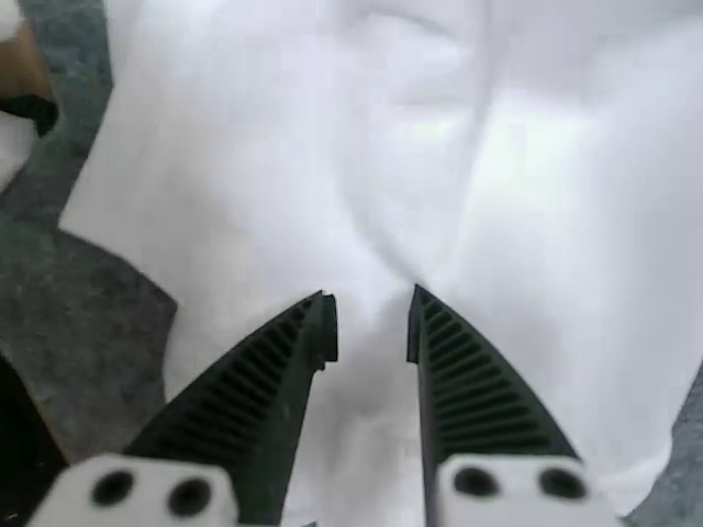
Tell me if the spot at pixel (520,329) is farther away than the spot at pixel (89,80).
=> Yep
